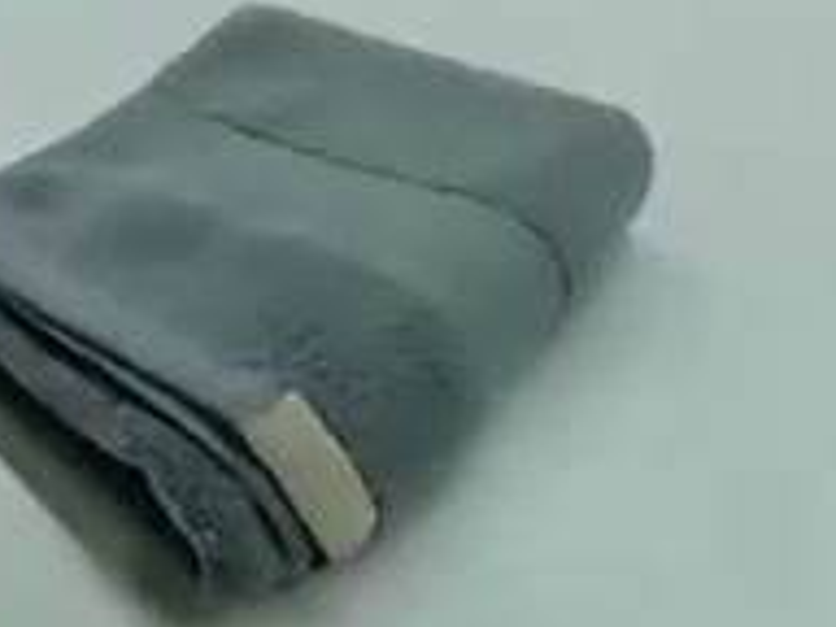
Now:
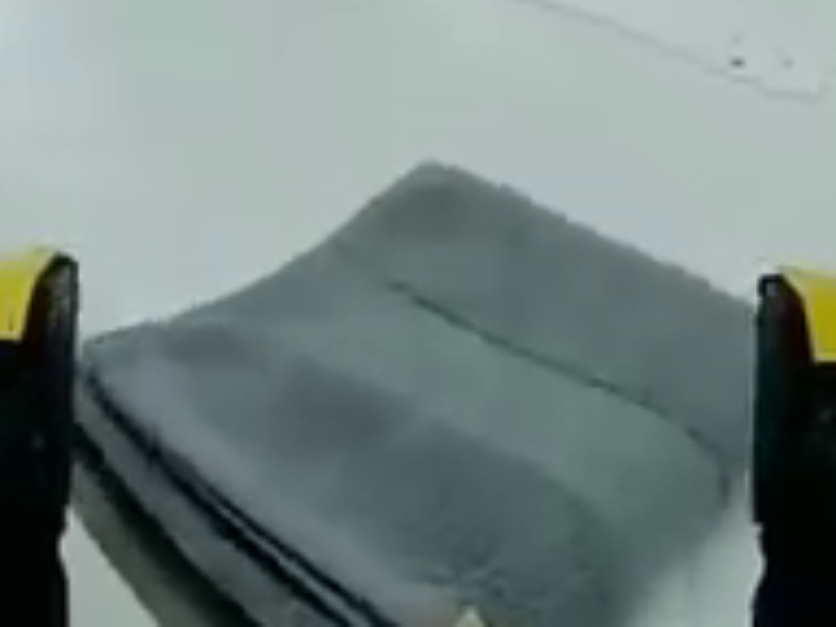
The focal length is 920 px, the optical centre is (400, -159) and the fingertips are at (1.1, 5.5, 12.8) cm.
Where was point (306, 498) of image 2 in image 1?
[130, 307]
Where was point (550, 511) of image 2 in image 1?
[380, 304]
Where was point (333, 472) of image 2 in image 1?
[157, 282]
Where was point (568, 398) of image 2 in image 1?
[399, 202]
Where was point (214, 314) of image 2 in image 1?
[44, 161]
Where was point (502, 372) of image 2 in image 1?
[329, 182]
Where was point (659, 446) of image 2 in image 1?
[499, 242]
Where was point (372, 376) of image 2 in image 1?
[195, 196]
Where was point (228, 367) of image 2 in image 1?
[58, 207]
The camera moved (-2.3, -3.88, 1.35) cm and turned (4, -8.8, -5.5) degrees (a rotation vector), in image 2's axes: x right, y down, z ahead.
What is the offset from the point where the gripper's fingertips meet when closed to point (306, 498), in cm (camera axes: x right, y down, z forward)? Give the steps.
In image 1: (130, 307)
Lens distortion: too large to triangulate
Estimated depth ≈ 18.2 cm
Right of the camera ≈ -2.3 cm
Down from the camera ≈ 16.1 cm
From the fingertips = (right, down, depth) - fingertips = (-2.3, 16.1, 18.2) - (1.1, 5.5, 12.8) = (-3.4, 10.6, 5.4) cm
Would closing now pinch that exact spot? no
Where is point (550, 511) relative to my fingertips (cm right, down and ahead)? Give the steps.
In image 1: (380, 304)
Lens distortion: too large to triangulate
Estimated depth ≈ 17.8 cm
Right of the camera ≈ 3.6 cm
Down from the camera ≈ 16.3 cm
From the fingertips = (right, down, depth) - fingertips = (3.6, 16.3, 17.8) - (1.1, 5.5, 12.8) = (2.5, 10.8, 5.0) cm
Would closing now pinch that exact spot? no
